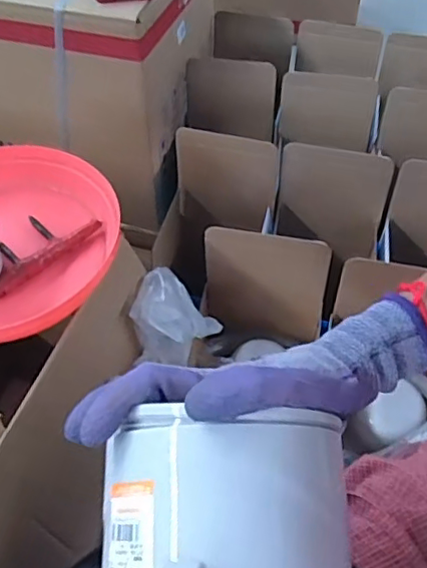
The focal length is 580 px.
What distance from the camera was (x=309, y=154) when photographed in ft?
2.311

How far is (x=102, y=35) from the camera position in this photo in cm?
69.3

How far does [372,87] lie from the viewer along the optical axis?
2.665ft

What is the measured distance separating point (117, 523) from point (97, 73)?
2.009 feet

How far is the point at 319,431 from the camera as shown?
0.981ft

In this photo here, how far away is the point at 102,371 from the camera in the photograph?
23.44 inches

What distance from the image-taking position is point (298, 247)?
0.615m

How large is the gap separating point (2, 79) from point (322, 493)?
0.745 metres

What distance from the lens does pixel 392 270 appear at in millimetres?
588

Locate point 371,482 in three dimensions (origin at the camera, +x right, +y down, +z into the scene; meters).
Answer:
(0.124, 0.153, 0.480)

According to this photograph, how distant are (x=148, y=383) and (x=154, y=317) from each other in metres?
0.318

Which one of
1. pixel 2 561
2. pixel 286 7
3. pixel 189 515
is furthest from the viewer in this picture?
pixel 286 7

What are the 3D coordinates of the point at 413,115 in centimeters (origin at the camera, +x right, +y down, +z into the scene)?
(28.4, -23.9, 80.4)

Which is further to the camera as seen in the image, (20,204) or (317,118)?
(317,118)

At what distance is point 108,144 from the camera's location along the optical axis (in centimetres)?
87.7

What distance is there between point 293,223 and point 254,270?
0.578 feet

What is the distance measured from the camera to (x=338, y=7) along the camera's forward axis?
5.257 feet

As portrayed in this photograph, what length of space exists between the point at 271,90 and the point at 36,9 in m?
0.345

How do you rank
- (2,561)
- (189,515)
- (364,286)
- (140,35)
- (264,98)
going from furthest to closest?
1. (264,98)
2. (140,35)
3. (364,286)
4. (2,561)
5. (189,515)

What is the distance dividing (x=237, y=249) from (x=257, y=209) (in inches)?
7.17

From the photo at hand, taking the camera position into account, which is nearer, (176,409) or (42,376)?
(176,409)

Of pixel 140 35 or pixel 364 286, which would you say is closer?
pixel 364 286

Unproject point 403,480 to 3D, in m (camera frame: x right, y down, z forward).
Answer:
(0.145, 0.147, 0.466)
